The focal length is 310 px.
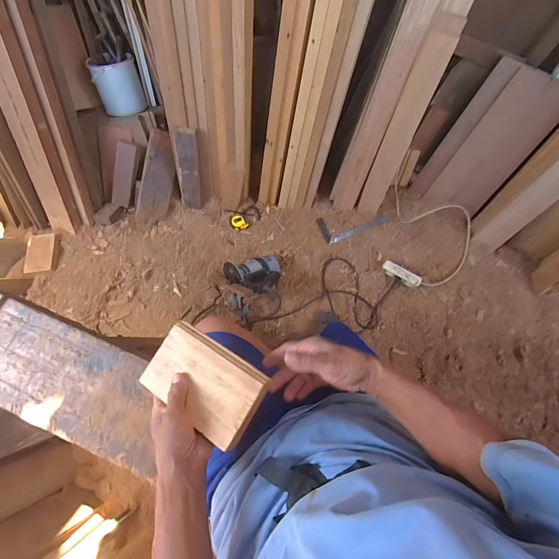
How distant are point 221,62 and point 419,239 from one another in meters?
1.043

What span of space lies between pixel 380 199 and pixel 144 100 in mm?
1098

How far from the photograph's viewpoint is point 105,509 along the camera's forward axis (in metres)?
0.947

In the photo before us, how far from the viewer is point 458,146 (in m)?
1.245

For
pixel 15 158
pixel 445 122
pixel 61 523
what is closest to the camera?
pixel 61 523

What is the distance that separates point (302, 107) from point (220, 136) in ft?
1.065

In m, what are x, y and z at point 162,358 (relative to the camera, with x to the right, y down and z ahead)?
(-0.174, 0.117, 0.463)

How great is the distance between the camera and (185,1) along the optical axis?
800mm

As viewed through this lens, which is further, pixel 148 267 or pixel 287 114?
pixel 148 267

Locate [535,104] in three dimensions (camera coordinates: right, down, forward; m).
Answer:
(0.867, -0.596, 1.013)

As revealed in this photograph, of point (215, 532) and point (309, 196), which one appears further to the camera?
point (309, 196)

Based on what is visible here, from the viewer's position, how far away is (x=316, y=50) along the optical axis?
860mm

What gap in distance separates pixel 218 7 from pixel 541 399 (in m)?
1.773

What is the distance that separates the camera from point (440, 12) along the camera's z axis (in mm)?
815

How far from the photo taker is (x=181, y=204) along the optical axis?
1.369m

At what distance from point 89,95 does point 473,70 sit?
4.968 ft

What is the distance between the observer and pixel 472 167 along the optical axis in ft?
4.132

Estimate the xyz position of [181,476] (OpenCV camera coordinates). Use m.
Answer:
(-0.118, 0.236, 0.382)

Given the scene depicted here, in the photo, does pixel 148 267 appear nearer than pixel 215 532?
No

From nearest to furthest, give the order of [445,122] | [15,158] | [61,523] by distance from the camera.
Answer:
1. [61,523]
2. [15,158]
3. [445,122]

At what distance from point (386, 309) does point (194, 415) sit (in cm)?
102.7

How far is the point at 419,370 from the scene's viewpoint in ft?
4.042

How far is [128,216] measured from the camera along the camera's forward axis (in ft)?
4.382
